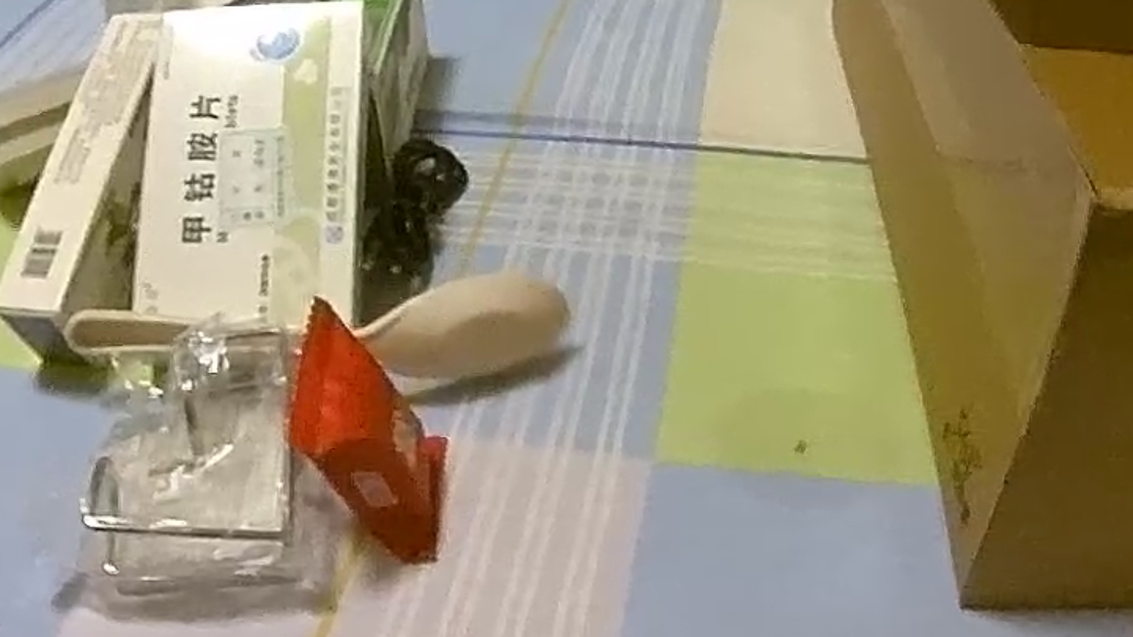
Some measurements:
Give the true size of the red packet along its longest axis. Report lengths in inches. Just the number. 2.4
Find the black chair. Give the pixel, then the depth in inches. not in frame
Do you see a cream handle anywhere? yep
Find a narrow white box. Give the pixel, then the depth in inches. column 81, row 200, 14.5 in
